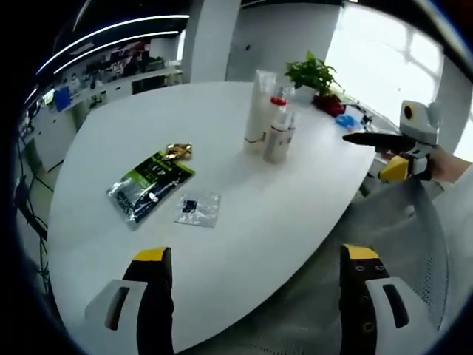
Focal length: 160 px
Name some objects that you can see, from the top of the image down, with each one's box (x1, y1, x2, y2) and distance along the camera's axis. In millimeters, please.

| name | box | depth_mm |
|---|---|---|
| green potted plant | [285, 50, 342, 115] | 756 |
| white tube | [244, 70, 276, 154] | 247 |
| red object | [313, 95, 345, 118] | 854 |
| red object | [270, 97, 288, 106] | 300 |
| clear spray bottle | [262, 107, 290, 163] | 305 |
| blue plastic object | [336, 114, 361, 129] | 711 |
| gold wrapped candy | [163, 143, 192, 160] | 321 |
| clear plastic packet | [106, 152, 194, 229] | 219 |
| clear plastic packet | [174, 192, 220, 228] | 228 |

